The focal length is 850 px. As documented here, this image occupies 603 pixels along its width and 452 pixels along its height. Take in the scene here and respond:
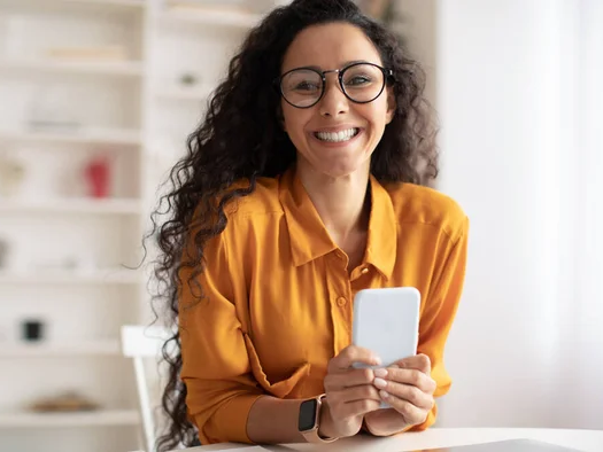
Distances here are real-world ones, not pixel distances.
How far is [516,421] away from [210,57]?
2.52m

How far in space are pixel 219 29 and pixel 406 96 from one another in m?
3.01

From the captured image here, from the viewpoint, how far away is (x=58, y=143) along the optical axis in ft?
14.3

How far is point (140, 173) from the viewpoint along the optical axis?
4253 mm

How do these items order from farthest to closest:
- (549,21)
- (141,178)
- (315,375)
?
(141,178), (549,21), (315,375)

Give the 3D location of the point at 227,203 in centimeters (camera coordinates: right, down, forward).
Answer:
(-13, -4, 146)

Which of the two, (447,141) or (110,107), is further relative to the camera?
(110,107)

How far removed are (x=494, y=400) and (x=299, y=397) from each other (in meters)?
1.90

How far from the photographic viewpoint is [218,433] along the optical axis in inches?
55.2

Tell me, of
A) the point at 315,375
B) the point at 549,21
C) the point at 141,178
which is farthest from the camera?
the point at 141,178

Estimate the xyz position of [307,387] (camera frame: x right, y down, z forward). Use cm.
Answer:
(1, 27, 142)

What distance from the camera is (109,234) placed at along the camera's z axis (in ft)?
14.5

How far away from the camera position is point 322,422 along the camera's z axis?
125cm

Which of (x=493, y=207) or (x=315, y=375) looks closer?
(x=315, y=375)

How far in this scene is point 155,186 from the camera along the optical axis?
4.41 meters

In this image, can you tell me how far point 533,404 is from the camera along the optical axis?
10.0 feet

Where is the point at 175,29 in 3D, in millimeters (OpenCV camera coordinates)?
(-666, -1039, 4477)

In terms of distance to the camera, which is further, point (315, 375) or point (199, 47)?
point (199, 47)

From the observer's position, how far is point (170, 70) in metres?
4.48

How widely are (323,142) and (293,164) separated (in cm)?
20

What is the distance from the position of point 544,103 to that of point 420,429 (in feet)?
6.64

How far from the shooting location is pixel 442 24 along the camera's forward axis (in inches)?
130

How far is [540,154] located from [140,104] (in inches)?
80.2
